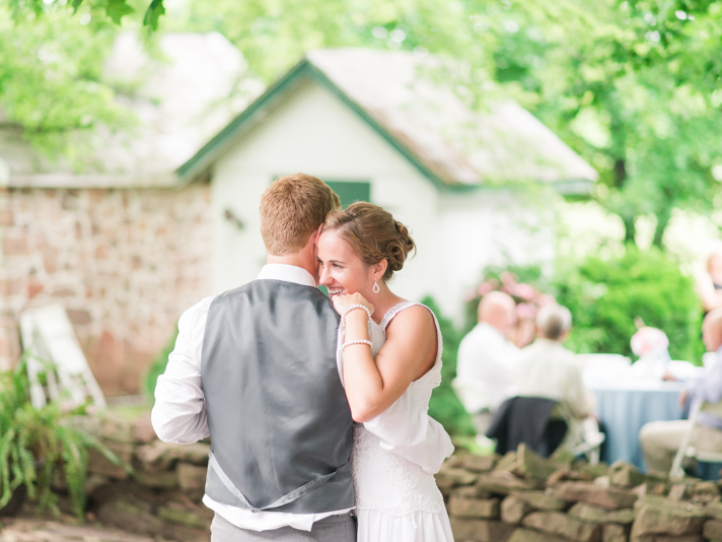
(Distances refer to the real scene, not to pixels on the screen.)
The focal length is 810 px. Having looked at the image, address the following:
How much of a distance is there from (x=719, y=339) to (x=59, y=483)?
4.13m

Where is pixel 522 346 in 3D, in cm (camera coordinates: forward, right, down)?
(779, 156, 73)

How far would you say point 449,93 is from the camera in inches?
386

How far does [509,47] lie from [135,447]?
999 centimetres

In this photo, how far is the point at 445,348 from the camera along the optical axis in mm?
8645

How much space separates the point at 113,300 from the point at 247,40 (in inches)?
200

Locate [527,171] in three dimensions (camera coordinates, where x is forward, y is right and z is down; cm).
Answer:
(881, 181, -109)

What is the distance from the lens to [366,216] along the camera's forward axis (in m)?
2.04

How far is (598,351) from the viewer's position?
34.4ft

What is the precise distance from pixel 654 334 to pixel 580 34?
7.94 ft

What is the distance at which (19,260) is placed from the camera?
29.5 feet

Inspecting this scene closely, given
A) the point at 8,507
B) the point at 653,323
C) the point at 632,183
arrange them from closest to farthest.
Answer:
the point at 8,507
the point at 653,323
the point at 632,183

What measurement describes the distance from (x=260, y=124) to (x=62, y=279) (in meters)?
2.91

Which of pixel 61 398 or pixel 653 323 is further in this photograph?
pixel 653 323

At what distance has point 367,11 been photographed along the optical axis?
1148 centimetres

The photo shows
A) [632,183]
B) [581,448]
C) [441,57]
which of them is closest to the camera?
[581,448]

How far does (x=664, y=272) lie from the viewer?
10.7m

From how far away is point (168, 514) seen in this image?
15.0ft

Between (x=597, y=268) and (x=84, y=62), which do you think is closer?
(x=84, y=62)

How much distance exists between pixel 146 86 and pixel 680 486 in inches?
367

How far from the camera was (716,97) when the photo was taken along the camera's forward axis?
21.2 feet

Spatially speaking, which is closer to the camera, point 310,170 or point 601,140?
point 310,170

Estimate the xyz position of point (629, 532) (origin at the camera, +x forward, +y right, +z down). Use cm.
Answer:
(367, 121, 118)
